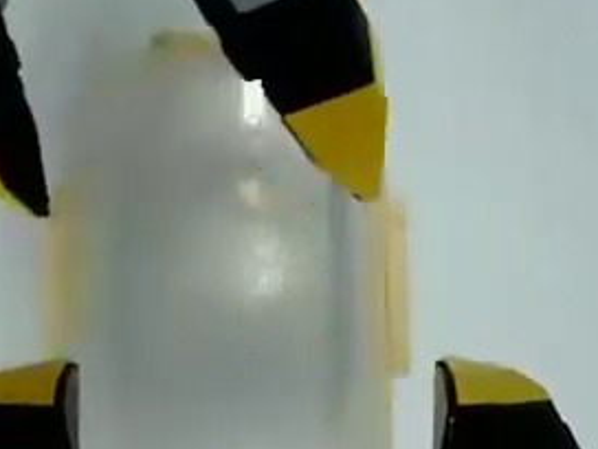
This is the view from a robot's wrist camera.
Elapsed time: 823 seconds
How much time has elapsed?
823 seconds

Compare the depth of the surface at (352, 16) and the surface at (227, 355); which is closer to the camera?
the surface at (352, 16)

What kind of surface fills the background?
A plain, pale, whitish surface

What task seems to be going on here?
Unclear; no object is visibly being held

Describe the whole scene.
A blurry view looks onto a pale surface with a greyish, shiny panel or tray-like area in the middle, edged by strips of yellowish tape. Black parts with yellow ends reach in from the top and the sides. Bright spots of reflected light show on the shiny area.

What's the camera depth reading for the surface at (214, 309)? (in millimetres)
212 millimeters

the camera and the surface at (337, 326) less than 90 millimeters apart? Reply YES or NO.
NO

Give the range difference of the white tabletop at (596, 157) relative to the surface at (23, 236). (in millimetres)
46 millimeters

